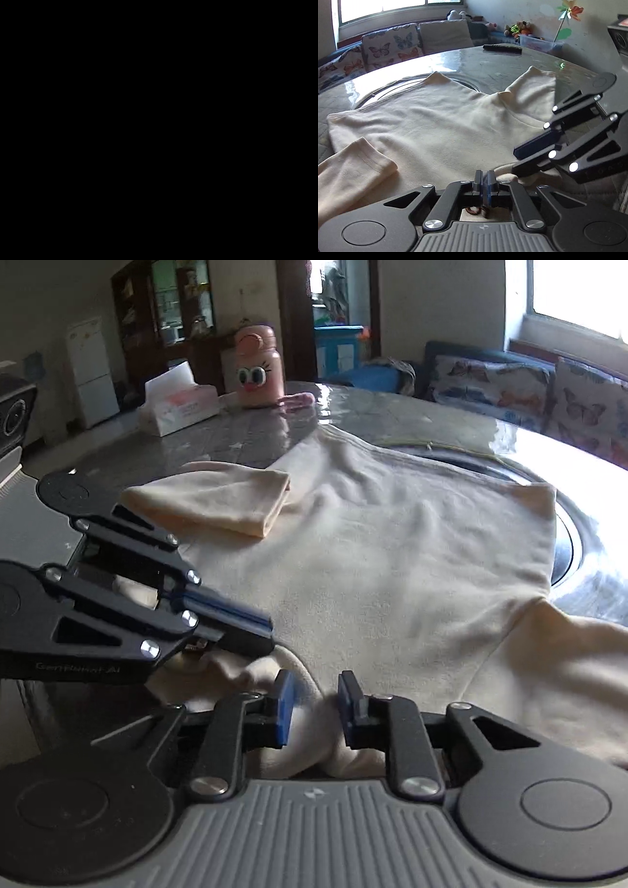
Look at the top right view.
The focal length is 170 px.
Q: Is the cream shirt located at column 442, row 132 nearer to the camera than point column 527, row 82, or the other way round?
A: The cream shirt located at column 442, row 132 is in front.
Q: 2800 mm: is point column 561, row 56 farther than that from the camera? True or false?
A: false
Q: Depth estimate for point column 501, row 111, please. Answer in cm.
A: Looks like 26.3 cm.
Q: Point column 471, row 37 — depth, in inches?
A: It's roughly 79.2 in from the lens.
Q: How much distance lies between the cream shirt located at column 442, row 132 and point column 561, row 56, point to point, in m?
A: I'd say 1.725 m.
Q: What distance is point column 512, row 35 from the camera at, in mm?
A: I'd estimate 1882 mm.
